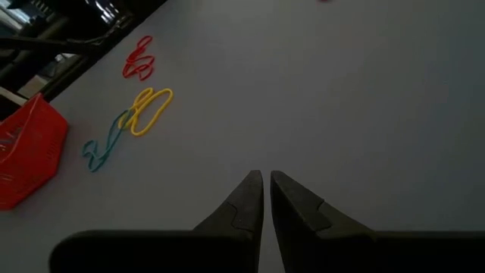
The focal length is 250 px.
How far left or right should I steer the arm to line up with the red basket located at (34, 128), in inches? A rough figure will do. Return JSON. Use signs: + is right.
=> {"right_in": -12}
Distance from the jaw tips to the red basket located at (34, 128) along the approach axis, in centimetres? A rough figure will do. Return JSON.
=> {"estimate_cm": 22}
